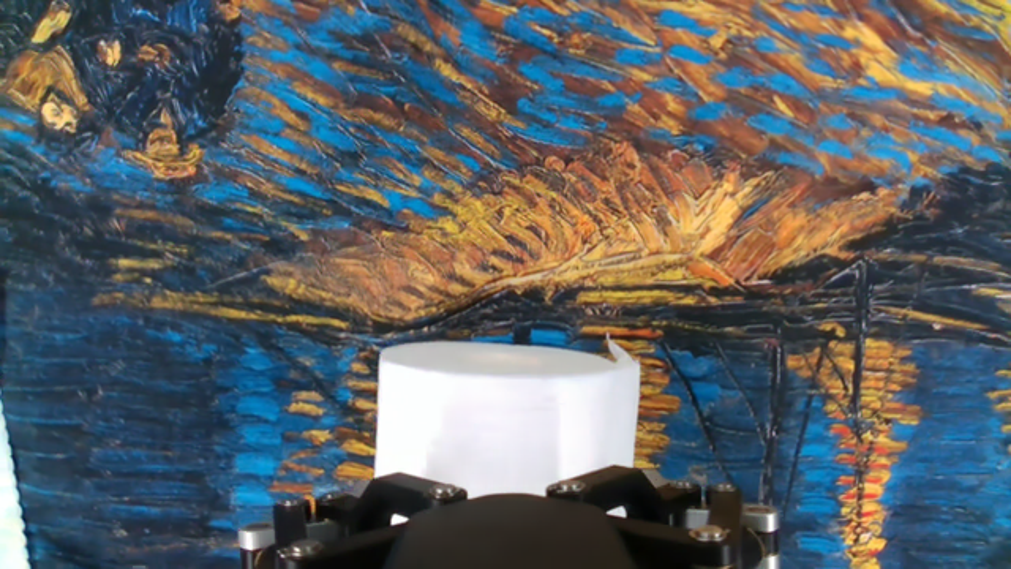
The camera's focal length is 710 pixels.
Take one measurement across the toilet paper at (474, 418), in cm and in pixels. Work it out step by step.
Actual size ≈ 11.4 cm
Edges: (377, 419), (635, 417)
Apparent size = √((635 - 377)² + (419 - 417)²) = 258 px
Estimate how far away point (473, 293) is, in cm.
38.3
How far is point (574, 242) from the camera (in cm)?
38.7
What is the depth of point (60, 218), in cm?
36.6
